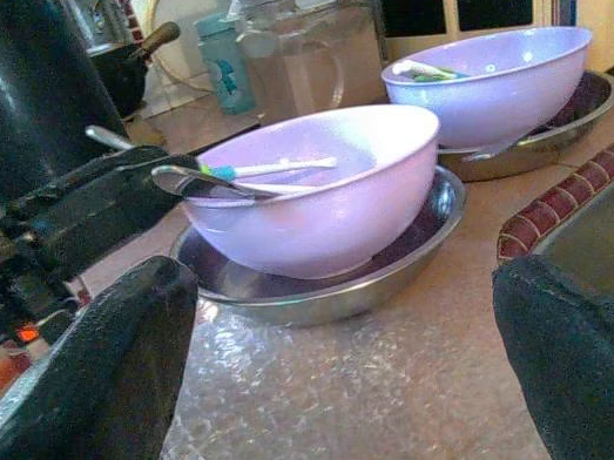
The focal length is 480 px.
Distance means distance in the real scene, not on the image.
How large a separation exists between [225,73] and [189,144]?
124 millimetres

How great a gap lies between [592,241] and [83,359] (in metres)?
0.316

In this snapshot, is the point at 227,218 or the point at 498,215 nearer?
the point at 227,218

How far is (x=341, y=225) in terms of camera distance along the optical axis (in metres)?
0.209

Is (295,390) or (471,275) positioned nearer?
(295,390)

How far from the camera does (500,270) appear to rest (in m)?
0.096

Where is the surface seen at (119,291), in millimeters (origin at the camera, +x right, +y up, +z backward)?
(-31, -10, -77)

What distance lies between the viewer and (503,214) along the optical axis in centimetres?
27.6

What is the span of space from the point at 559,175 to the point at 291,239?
0.195 m

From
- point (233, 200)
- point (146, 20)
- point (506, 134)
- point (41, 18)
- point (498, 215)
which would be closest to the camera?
point (233, 200)

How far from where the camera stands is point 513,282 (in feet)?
0.292

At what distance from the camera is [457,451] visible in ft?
0.509

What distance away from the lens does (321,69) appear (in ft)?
1.458

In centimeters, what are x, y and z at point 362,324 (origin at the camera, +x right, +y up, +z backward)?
(2.6, -4.5, -22.3)

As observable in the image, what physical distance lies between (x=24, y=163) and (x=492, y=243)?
14.38 inches

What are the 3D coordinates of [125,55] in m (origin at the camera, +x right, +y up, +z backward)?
(-0.216, 0.207, -0.564)

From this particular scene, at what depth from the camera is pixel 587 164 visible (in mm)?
303

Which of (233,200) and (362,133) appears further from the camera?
(362,133)

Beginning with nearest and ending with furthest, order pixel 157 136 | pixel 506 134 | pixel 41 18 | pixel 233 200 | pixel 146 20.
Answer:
pixel 233 200 < pixel 506 134 < pixel 41 18 < pixel 157 136 < pixel 146 20

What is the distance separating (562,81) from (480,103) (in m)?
0.056

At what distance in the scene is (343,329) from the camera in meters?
0.223

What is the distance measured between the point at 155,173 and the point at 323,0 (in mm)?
295

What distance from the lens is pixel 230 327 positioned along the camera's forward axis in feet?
0.811
